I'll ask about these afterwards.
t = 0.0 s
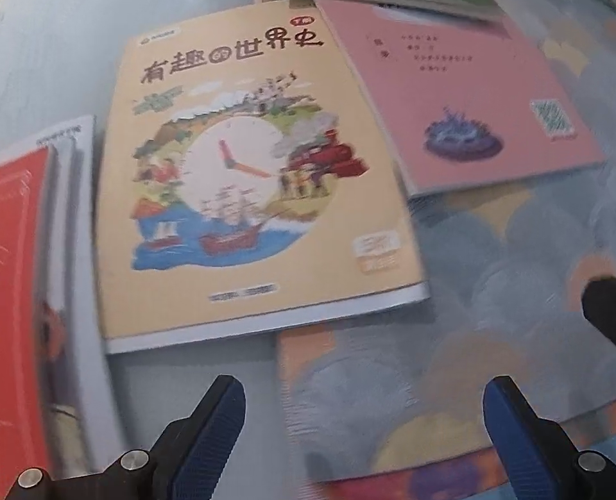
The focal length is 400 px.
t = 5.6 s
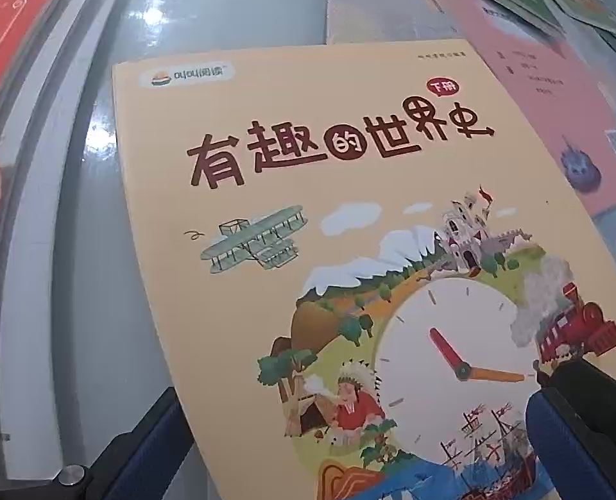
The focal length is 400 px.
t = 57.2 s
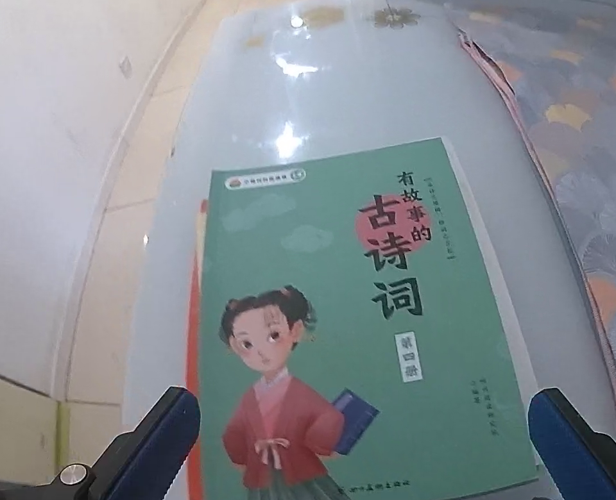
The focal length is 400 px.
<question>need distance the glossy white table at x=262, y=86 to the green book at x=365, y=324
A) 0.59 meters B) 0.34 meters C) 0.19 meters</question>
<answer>B) 0.34 meters</answer>
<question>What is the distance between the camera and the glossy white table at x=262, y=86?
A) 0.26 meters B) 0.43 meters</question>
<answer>B) 0.43 meters</answer>
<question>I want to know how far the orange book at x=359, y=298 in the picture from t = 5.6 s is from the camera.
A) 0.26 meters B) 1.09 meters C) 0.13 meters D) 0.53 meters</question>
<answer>C) 0.13 meters</answer>
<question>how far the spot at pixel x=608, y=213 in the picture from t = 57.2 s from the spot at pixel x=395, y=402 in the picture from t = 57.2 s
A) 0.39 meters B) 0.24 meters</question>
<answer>B) 0.24 meters</answer>
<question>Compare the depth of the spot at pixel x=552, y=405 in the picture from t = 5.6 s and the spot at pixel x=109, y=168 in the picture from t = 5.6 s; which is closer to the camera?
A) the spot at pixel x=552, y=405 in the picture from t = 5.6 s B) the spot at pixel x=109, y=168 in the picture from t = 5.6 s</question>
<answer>A) the spot at pixel x=552, y=405 in the picture from t = 5.6 s</answer>
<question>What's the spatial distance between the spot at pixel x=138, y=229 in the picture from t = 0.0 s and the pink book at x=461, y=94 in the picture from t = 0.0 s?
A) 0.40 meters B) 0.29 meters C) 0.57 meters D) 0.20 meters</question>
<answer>D) 0.20 meters</answer>
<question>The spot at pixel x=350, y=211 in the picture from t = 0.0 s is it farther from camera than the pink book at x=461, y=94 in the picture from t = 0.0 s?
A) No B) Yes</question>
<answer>A) No</answer>
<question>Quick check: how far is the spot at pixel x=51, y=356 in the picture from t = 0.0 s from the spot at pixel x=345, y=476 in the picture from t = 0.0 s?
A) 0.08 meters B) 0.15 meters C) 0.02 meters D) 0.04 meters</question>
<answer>B) 0.15 meters</answer>
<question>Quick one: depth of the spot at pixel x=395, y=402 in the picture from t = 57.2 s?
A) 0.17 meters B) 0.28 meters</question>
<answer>A) 0.17 meters</answer>
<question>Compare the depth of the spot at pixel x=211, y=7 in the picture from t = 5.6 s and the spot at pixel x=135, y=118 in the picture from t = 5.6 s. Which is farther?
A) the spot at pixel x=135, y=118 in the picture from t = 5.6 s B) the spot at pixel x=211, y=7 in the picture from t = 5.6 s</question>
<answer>B) the spot at pixel x=211, y=7 in the picture from t = 5.6 s</answer>
